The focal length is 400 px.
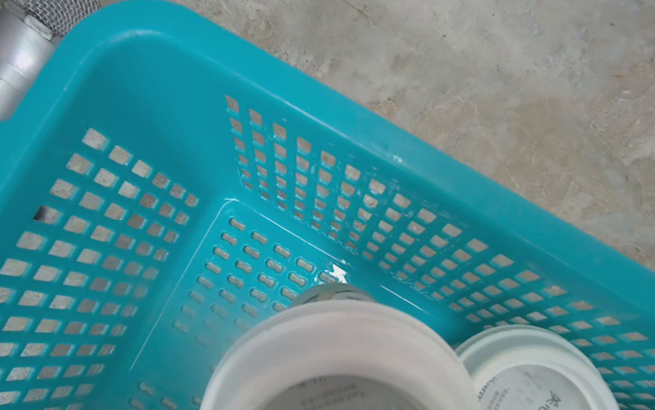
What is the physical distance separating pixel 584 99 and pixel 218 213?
24.2 cm

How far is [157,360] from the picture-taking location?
0.23 meters

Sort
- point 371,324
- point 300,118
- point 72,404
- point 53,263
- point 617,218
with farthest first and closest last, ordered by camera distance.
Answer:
point 617,218 > point 72,404 > point 53,263 > point 300,118 > point 371,324

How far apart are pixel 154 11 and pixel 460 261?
0.482ft

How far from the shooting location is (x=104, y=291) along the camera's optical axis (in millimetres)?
200

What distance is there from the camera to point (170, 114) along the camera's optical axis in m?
0.18

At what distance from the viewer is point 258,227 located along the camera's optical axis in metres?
0.24

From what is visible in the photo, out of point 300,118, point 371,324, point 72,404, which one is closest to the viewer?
point 371,324

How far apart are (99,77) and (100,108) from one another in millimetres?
12

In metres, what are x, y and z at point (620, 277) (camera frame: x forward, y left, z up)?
(0.126, -0.095, -0.022)

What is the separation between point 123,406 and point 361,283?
15.1cm

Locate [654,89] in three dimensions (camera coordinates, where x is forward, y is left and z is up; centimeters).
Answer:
(25.5, -21.2, 6.9)

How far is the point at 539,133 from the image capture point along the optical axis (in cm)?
25.2

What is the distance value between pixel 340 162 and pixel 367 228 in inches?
1.94

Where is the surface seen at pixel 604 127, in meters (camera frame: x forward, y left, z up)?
(0.251, -0.177, 0.045)

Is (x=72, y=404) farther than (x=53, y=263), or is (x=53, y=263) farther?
(x=72, y=404)

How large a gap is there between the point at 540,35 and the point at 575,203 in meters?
0.11

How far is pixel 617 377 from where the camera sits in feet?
0.56

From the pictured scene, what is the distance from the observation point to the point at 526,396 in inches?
5.86

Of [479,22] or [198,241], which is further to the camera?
[479,22]

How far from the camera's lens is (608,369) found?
0.552 ft

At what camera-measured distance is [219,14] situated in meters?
0.28
